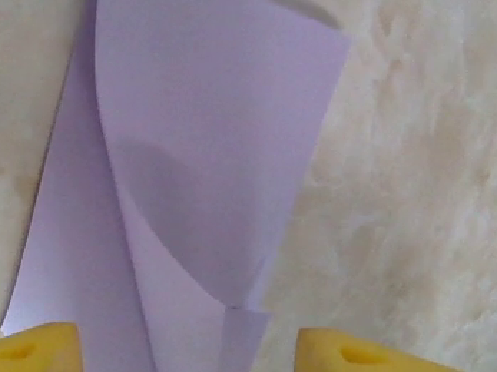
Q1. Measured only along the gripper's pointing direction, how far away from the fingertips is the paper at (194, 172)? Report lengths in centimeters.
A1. 7.7 centimetres

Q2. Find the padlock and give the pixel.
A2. Not in view

